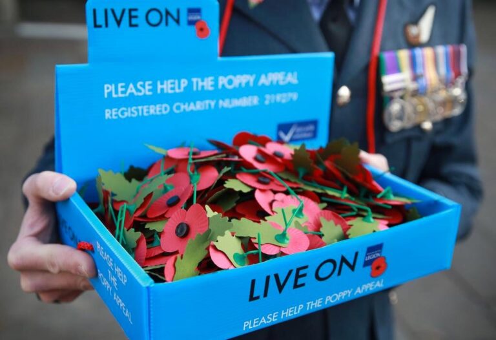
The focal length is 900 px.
Tell me how long the medal ribbon located at [419, 70] is, end to end.
[A] 2 inches
[B] 1 inch
A
